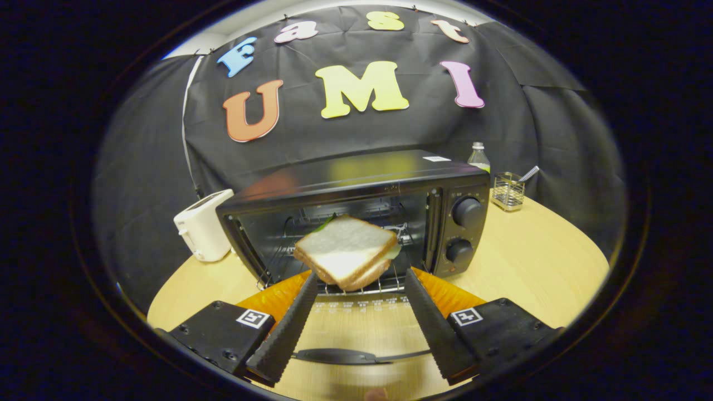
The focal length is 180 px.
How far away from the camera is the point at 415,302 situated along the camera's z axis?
10.9cm

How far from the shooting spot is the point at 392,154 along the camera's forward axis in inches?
12.29

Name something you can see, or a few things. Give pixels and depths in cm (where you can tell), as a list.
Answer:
- door handle (334, 356)
- round wooden table (535, 262)
- white-bread sandwich (345, 250): 20.2 cm
- white pop-up toaster (203, 226)
- small wire basket (508, 191)
- plastic bottle (478, 157): 34.6 cm

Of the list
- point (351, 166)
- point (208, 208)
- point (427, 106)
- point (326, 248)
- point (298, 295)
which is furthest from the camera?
point (427, 106)

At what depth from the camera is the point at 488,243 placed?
0.296 metres

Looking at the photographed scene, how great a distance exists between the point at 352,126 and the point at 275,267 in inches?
23.04

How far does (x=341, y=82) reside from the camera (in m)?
0.557

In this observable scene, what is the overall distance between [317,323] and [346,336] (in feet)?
0.158

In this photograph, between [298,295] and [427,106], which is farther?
[427,106]

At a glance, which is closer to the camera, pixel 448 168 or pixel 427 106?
pixel 448 168

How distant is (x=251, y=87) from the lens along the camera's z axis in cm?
52.3

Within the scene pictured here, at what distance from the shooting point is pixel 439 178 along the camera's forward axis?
0.522ft

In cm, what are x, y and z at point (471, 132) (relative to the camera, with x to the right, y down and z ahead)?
(45.5, -35.9, 59.2)

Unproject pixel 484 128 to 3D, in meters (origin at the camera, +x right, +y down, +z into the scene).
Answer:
(0.528, -0.392, 0.579)

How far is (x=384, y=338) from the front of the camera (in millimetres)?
162

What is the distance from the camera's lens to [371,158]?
0.296 metres

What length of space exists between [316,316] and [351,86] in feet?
2.638

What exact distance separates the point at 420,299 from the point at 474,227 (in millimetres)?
129
